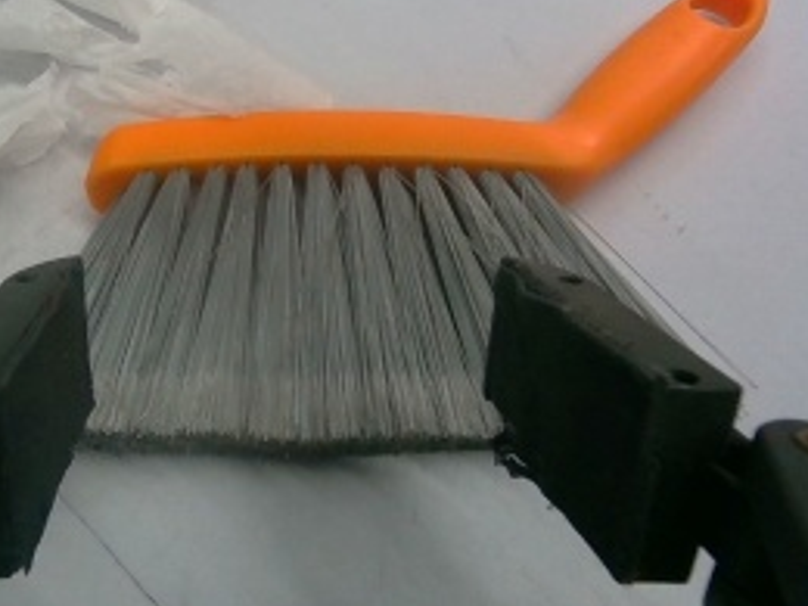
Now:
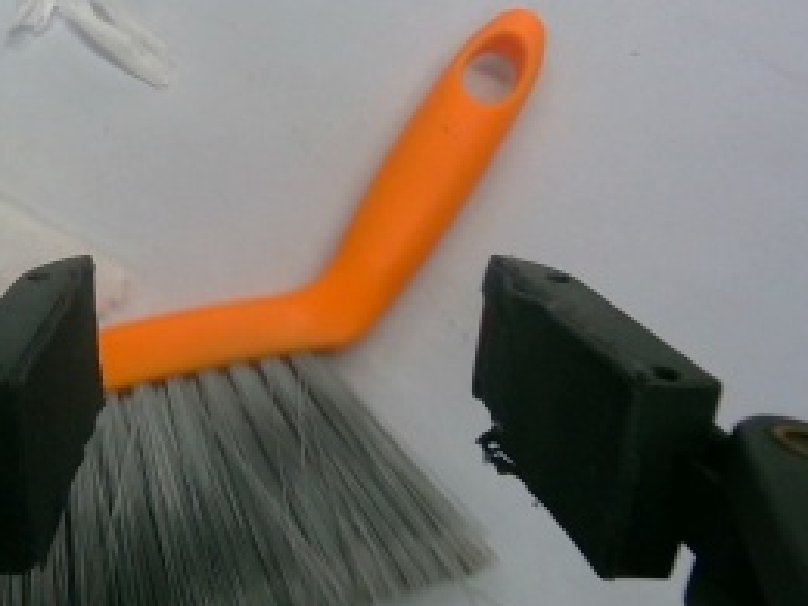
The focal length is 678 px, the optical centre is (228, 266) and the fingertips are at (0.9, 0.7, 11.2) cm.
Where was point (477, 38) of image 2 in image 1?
out of view
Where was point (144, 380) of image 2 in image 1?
[361, 160]
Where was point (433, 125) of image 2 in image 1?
[664, 30]
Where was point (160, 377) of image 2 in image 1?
[378, 161]
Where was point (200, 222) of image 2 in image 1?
[410, 82]
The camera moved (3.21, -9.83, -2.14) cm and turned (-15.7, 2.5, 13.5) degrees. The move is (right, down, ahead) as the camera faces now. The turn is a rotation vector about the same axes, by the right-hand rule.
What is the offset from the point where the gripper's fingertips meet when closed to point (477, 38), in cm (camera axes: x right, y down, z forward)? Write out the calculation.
In image 1: out of view, so can't triangulate
Estimated depth ≈ 19.2 cm
Right of the camera = (x - centre x) · depth / focal length = (477 - 228) · 19.2 / 678 = 7.1 cm
Down from the camera = (y - centre y) · depth / focal length = (38 - 266) · 19.2 / 678 = -6.5 cm
Offset = (right, down, depth) - fingertips = (7.1, -6.5, 19.2) - (0.9, 0.7, 11.2) = (6.2, -7.2, 8.0) cm
Would the fingertips close on that exact spot? no
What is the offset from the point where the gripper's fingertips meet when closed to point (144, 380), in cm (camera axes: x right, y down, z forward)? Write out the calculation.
In image 1: (361, 160)
Lens distortion: small
Without the rotation = (361, 160) rotated by (15.7, -2.5, -13.5) degrees = (288, -69)
Disparity in y = -69 - 380 = -449 px
Pixels from centre = -69 - 266 = -335 px
Depth = (focal length · move down - pixels from centre · move ahead) / disparity = (678 · (-9.83) - (-335) · (-2.14)) / (-449) = (-6664.74 - 716.9) / (-449) = -7381.64 / (-449) = 16.4 cm
Right of the camera = (x - centre x) · depth / focal length = (144 - 228) · 16.4 / 678 = -2.0 cm
Down from the camera = (y - centre y) · depth / focal length = (380 - 266) · 16.4 / 678 = 2.8 cm
Offset = (right, down, depth) - fingertips = (-2.0, 2.8, 16.4) - (0.9, 0.7, 11.2) = (-2.9, 2.1, 5.2) cm
Would the fingertips close on that exact spot? no
